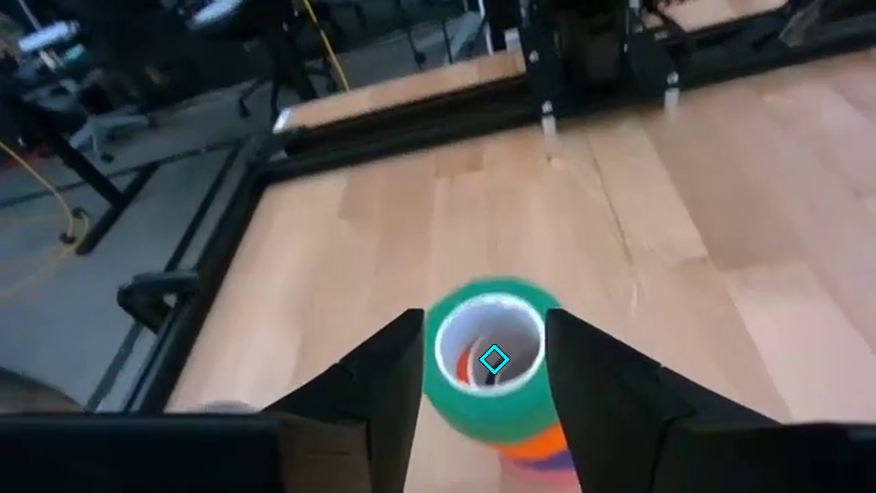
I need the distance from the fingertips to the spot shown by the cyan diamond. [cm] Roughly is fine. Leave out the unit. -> 7
